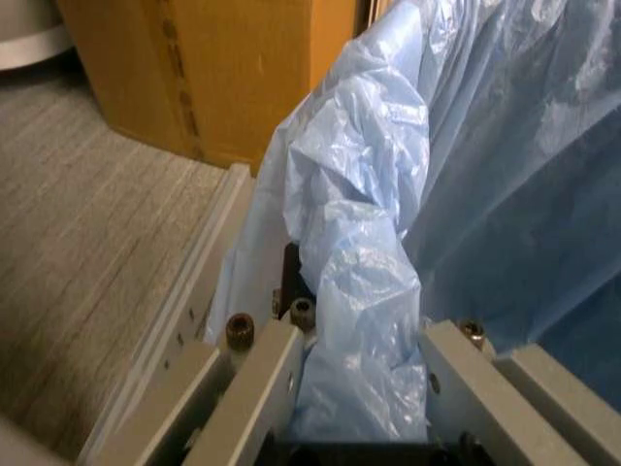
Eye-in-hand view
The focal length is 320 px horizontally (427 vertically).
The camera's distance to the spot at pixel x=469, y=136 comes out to 192 millimeters.
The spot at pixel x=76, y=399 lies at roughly 416 millimeters from the camera.
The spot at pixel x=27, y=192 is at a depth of 628 millimeters.
